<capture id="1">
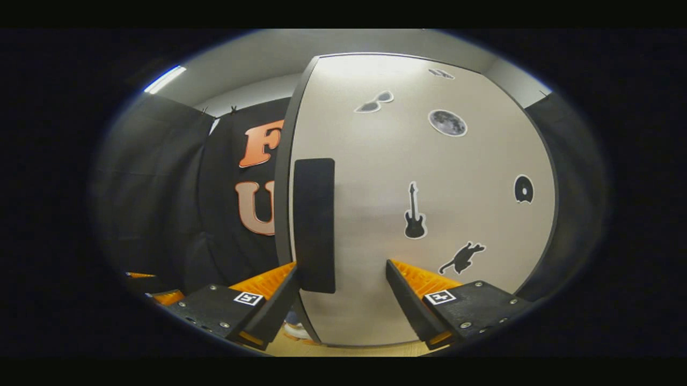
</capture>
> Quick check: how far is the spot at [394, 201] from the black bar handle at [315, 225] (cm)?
7.6 cm
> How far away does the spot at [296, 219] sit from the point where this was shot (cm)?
12.1 cm
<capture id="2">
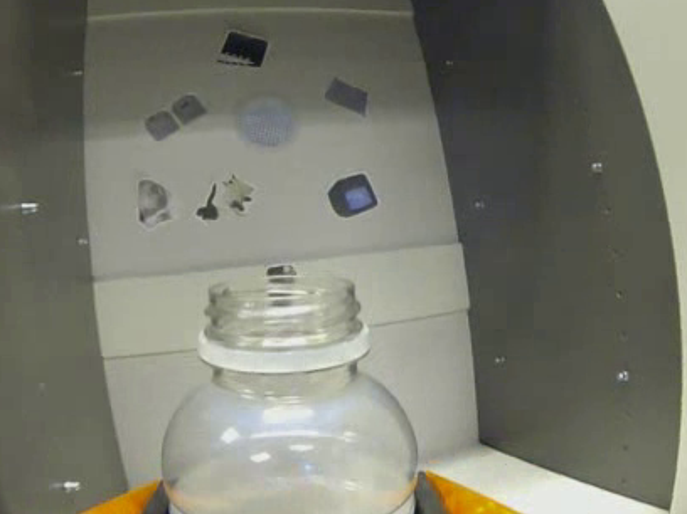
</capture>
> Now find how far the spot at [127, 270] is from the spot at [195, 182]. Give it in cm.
11.2 cm
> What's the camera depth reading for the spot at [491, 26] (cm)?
43.2 cm
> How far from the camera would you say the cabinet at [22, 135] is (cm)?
24.9 cm
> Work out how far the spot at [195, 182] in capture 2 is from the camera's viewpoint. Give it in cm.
48.4 cm
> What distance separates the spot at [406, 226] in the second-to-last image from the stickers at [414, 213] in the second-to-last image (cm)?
1.6 cm
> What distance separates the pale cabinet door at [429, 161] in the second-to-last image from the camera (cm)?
14.1 cm
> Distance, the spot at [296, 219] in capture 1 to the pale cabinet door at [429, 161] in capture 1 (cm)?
14.0 cm
